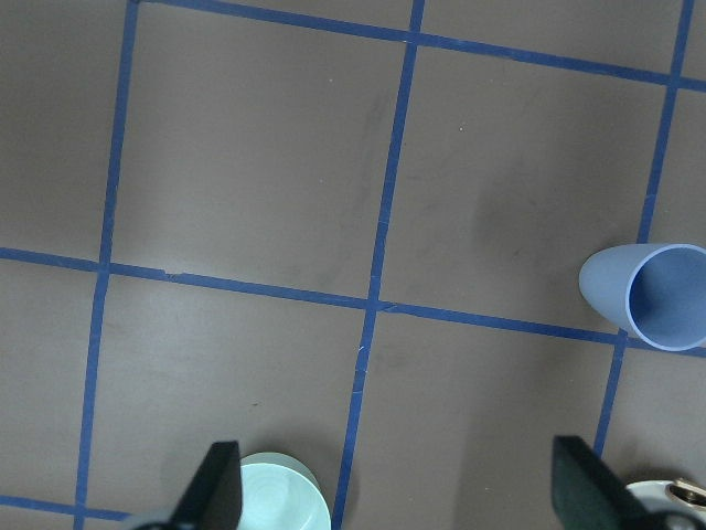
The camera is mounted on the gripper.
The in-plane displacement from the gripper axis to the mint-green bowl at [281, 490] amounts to 83 millimeters left and 193 millimeters down.
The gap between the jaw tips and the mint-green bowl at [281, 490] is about 375 millimeters.
